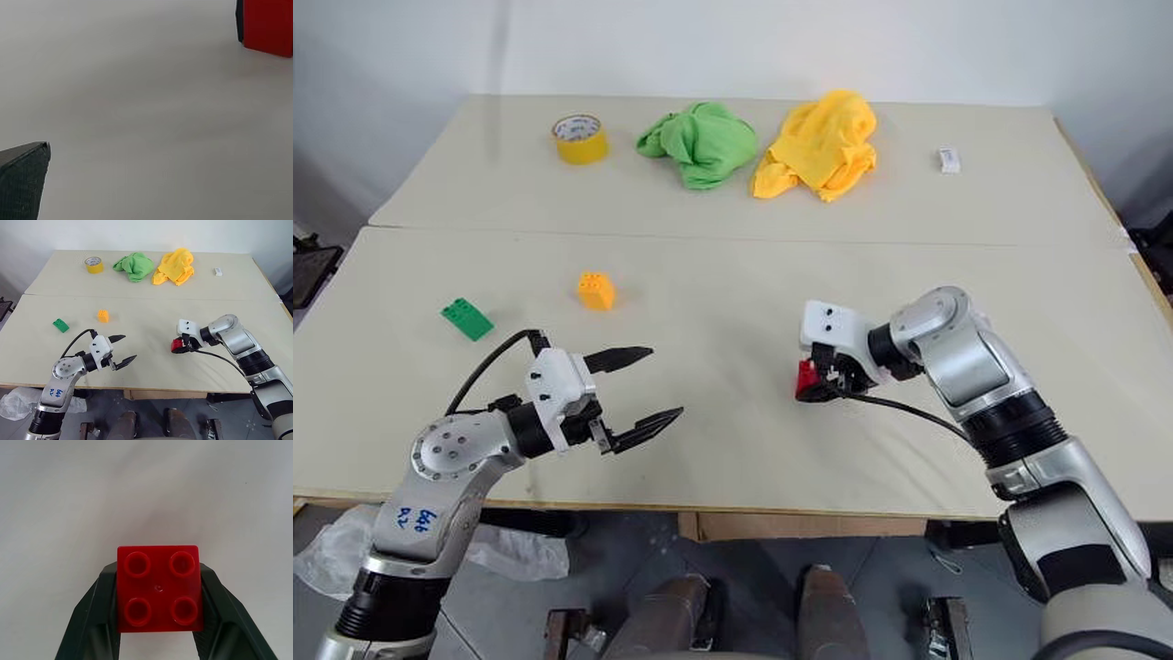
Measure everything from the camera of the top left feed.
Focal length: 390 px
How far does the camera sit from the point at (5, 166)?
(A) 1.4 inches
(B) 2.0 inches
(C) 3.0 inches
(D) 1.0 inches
C

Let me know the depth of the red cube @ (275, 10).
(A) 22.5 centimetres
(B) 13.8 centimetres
A

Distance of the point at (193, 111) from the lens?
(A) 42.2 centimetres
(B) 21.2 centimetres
B

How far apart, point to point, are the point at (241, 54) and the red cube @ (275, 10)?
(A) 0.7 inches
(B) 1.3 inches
B

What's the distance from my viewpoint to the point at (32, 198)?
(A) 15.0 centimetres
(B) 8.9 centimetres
B

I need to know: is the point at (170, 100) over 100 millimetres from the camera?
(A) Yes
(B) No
A

